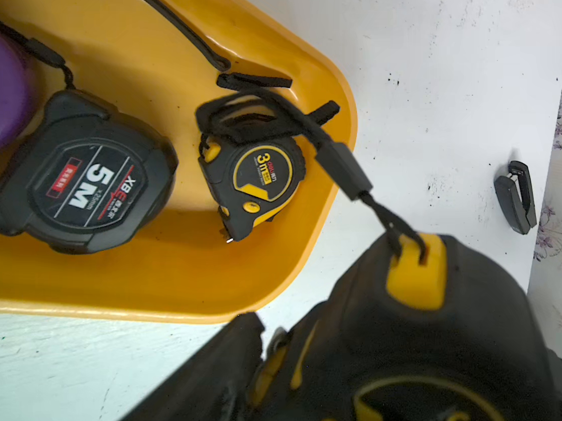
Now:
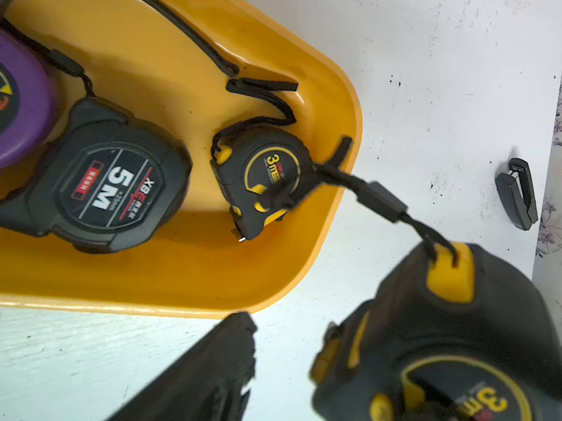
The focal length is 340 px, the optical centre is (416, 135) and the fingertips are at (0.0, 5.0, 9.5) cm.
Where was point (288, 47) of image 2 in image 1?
[281, 42]
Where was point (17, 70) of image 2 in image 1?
out of view
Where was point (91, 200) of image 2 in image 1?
[67, 199]
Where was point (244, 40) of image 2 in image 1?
[236, 33]
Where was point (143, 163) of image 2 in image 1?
[124, 161]
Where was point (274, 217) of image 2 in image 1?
[264, 217]
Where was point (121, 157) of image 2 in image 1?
[100, 154]
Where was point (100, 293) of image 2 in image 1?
[75, 296]
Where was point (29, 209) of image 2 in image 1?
[1, 207]
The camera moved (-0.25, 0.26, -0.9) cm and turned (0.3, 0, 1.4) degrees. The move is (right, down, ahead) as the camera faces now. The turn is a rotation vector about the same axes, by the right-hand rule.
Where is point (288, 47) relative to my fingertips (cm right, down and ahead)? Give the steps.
Match in image 1: (281, 42)
Lens distortion: small
With the camera's turn undone = (281, 42) rotated by (-0.3, 0, -1.4) degrees = (279, 47)
Shift in x = 279 - 288 = -9 px, too small to triangulate
Depth by eye ~ 22.4 cm
Right of the camera ~ -8.5 cm
Down from the camera ~ -5.4 cm
Offset = (right, down, depth) - fingertips = (-8.5, -5.4, 22.4) - (0.0, 5.0, 9.5) = (-8.5, -10.4, 12.9) cm
Between the fingers? no
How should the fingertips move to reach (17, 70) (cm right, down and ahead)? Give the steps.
Match in image 1: out of view, so can't triangulate
Depth by eye ~ 16.0 cm
Right of the camera ~ -18.8 cm
Down from the camera ~ -2.9 cm
Offset = (right, down, depth) - fingertips = (-18.8, -2.9, 16.0) - (0.0, 5.0, 9.5) = (-18.8, -7.9, 6.5) cm
Between the fingers? no
